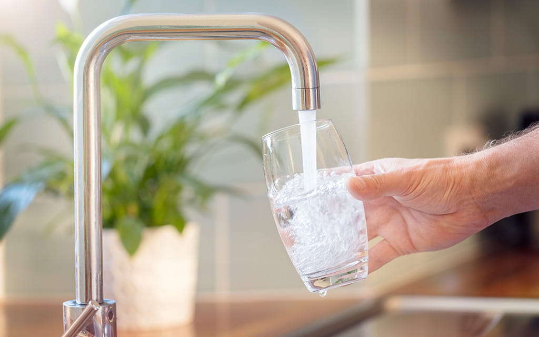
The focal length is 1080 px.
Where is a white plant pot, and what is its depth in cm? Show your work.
Location: (152, 277)
Endpoints: (131, 329), (173, 227)
Apparent span = √((173 - 131)² + (329 - 227)²) = 110 px
Real span ≈ 13.6 cm
Distance = focal length · real span / apparent span = 1080 · 13.6 / 110 = 133.5 cm
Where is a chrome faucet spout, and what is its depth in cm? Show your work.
Location: (91, 110)
Endpoints: (64, 310), (239, 13)
Apparent span = √((239 - 64)² + (310 - 13)²) = 345 px
Real span ≈ 26.9 cm
Distance = focal length · real span / apparent span = 1080 · 26.9 / 345 = 84.2 cm
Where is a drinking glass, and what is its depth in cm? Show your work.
Location: (315, 205)
Endpoints: (294, 126), (338, 286)
Apparent span = √((338 - 294)² + (286 - 126)²) = 166 px
Real span ≈ 13.8 cm
Distance = focal length · real span / apparent span = 1080 · 13.8 / 166 = 89.8 cm
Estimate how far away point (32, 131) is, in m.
1.631
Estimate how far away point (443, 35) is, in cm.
174.5
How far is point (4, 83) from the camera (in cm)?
164.4
